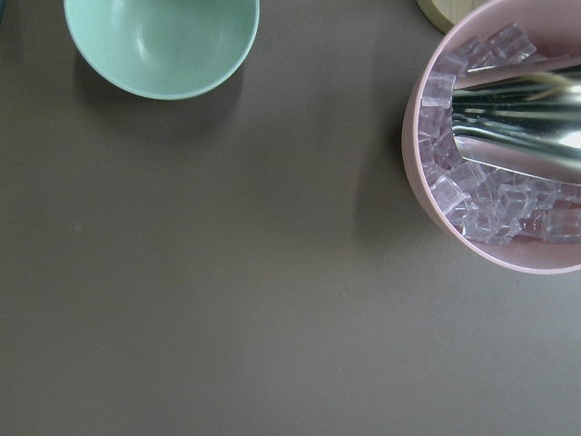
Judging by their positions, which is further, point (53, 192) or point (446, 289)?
point (446, 289)

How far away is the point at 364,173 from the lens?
0.387 metres

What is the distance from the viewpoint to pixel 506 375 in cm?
41.8

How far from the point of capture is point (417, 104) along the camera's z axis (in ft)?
0.999

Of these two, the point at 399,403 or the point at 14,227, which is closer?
the point at 14,227

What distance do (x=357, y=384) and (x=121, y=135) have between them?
1.001 feet

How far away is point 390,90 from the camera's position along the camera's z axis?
1.279 feet

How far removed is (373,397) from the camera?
1.293 feet

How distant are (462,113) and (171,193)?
24.7 centimetres

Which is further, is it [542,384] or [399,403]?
[542,384]

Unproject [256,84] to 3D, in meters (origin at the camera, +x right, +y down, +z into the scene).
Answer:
(-0.031, -0.116, 0.368)

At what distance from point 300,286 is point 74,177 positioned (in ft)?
0.695

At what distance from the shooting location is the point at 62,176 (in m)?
0.344

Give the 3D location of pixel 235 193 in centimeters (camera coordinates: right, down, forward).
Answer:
(-4.9, -2.0, 36.7)

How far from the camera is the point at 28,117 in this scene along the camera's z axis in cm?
33.8

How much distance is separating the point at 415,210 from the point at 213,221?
187 mm

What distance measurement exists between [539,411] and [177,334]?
0.370 m

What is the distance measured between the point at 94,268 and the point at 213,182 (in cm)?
12.2

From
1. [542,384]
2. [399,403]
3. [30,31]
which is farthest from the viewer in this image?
[542,384]

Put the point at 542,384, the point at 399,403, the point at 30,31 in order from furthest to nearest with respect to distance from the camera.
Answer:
the point at 542,384
the point at 399,403
the point at 30,31

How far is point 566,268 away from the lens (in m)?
0.338

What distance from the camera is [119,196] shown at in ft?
1.153

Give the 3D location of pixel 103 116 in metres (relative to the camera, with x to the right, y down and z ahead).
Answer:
(-0.156, -0.083, 0.348)
